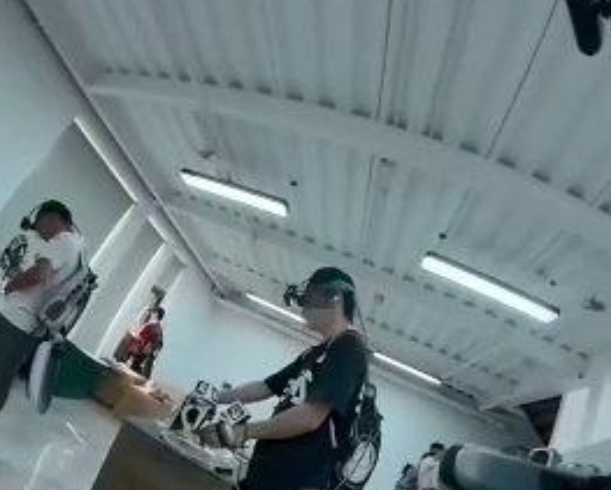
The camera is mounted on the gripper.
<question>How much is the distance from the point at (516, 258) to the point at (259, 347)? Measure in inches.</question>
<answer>140.5 in.</answer>
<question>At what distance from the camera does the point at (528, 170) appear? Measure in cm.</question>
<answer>209.4 cm.</answer>
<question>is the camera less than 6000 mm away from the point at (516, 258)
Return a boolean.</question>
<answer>True</answer>
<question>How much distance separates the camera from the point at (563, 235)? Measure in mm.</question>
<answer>2311 mm.</answer>
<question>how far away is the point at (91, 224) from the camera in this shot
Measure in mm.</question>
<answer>3961 mm.</answer>
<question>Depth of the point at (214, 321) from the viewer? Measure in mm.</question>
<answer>5083 mm.</answer>
